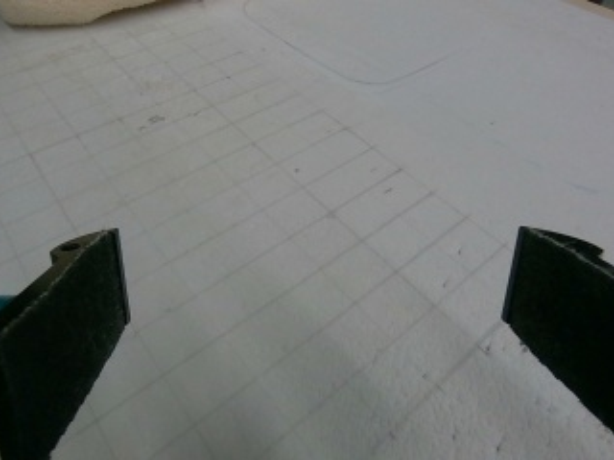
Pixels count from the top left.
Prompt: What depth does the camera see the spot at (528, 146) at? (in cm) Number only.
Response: 23.1

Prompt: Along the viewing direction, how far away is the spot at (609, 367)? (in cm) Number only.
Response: 7.6

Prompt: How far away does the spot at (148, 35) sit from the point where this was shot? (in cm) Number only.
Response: 27.2

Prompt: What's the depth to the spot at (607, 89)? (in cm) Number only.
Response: 27.5

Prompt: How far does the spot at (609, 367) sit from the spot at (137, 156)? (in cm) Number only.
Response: 19.3

